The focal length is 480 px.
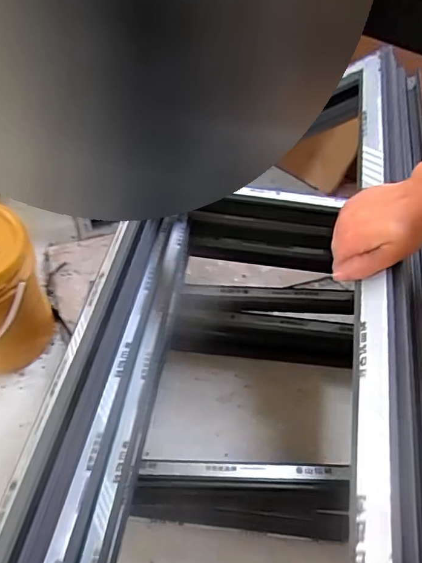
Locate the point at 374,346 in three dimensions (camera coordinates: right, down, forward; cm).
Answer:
(14.3, 5.7, 41.4)

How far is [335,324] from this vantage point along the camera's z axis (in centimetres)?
123.2

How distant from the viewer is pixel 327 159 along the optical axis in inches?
70.57

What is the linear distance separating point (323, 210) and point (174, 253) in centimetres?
34.5

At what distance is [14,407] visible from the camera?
123.4 cm

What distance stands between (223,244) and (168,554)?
28.28 inches

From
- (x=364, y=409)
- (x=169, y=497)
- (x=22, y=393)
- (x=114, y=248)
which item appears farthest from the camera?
(x=22, y=393)

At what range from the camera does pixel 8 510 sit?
0.570 meters

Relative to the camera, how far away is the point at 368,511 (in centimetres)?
33.3

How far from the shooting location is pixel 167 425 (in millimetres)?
1185

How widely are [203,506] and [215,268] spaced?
0.741m

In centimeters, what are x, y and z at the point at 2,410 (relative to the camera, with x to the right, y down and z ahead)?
(-52.6, 32.8, 122.6)

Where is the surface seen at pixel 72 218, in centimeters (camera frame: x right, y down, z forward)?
(-45.8, -20.6, 164.8)

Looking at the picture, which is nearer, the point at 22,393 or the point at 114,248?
the point at 114,248

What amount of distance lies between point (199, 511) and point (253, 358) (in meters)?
0.484

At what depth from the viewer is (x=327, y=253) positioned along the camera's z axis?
1191 mm

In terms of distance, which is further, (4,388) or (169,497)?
(4,388)

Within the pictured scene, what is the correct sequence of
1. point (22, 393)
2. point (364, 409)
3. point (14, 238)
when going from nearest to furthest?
point (364, 409) < point (14, 238) < point (22, 393)

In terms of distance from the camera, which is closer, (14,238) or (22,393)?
(14,238)

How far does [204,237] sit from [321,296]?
32.8cm

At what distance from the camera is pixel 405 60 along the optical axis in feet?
6.919

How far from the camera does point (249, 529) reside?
985 millimetres

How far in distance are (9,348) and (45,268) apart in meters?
0.332
